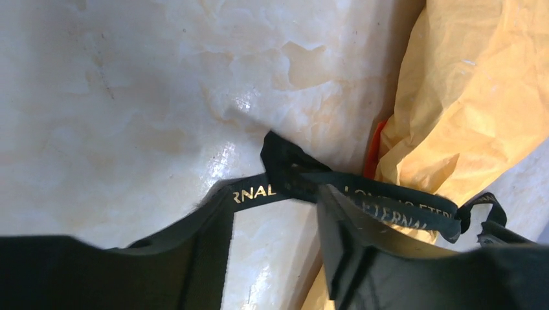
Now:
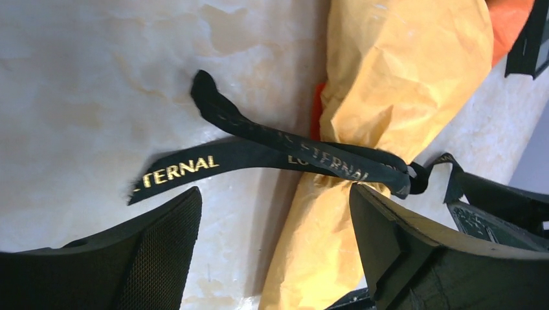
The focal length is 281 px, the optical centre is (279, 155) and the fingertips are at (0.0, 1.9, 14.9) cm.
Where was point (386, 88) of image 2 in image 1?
[457, 138]
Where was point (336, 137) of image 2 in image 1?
[397, 181]
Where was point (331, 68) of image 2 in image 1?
[399, 109]
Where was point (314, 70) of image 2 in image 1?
[377, 107]
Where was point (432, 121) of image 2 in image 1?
[496, 172]
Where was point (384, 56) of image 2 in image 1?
[465, 110]
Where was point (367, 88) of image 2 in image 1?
[438, 136]
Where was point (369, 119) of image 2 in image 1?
[431, 164]
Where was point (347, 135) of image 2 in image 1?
[406, 177]
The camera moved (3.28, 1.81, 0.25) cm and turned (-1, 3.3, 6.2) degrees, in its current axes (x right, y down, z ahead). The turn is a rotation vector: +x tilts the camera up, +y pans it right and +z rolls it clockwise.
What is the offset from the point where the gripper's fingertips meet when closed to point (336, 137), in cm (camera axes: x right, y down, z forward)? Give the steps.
Same point in image 1: (397, 181)
Lens distortion: small
Without the rotation = (397, 181) rotated by (1, -3.3, -6.2) degrees = (380, 164)
Parallax in x = 380 - 336 = 44 px
Pixels from centre = 380 - 279 = 101 px
Depth = (focal length * move right - pixels from centre * move ahead) / parallax = (281 * 3.28 - 101 * 0.25) / 44 = (921.68 - 25.25) / 44 = 896.43 / 44 = 20.4 cm
Right of the camera = (x - centre x) * depth / focal length = (336 - 279) * 20.4 / 281 = 4.1 cm
Down from the camera = (y - centre y) * depth / focal length = (137 - 155) * 20.4 / 281 = -1.3 cm
Offset = (right, down, depth) - fingertips = (4.1, -1.3, 20.4) - (0.0, 1.9, 14.9) = (4.1, -3.2, 5.5) cm
Would closing now pinch that exact spot? no
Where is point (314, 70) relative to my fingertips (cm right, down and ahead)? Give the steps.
Same point in image 1: (377, 107)
Lens distortion: small
Without the rotation = (377, 107) rotated by (1, -3.3, -6.2) degrees = (354, 94)
Parallax in x = 354 - 314 = 40 px
Pixels from centre = 354 - 279 = 75 px
Depth = (focal length * move right - pixels from centre * move ahead) / parallax = (281 * 3.28 - 75 * 0.25) / 40 = (921.68 - 18.75) / 40 = 902.93 / 40 = 22.6 cm
Right of the camera = (x - centre x) * depth / focal length = (314 - 279) * 22.6 / 281 = 2.8 cm
Down from the camera = (y - centre y) * depth / focal length = (70 - 155) * 22.6 / 281 = -6.8 cm
Offset = (right, down, depth) - fingertips = (2.8, -6.8, 22.6) - (0.0, 1.9, 14.9) = (2.8, -8.7, 7.7) cm
Would closing now pinch that exact spot? no
